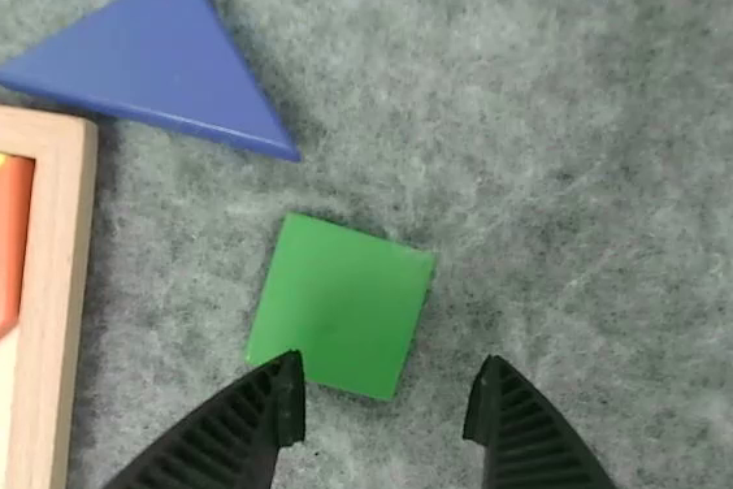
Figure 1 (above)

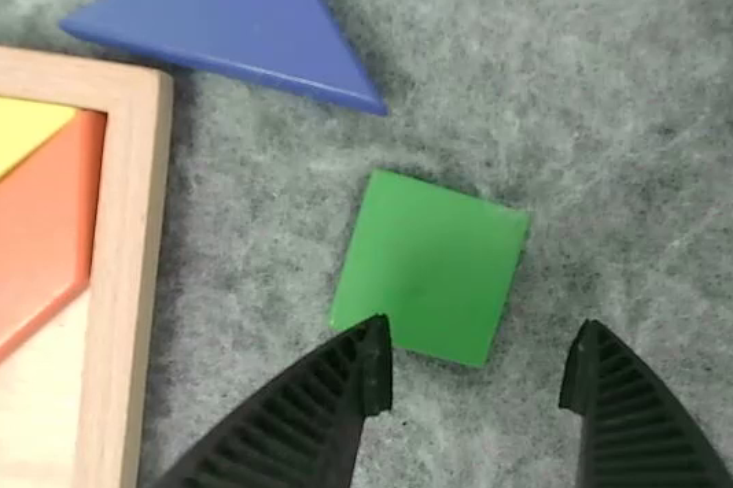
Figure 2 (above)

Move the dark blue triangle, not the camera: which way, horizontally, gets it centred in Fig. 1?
Right.

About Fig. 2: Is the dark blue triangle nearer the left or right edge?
Left.

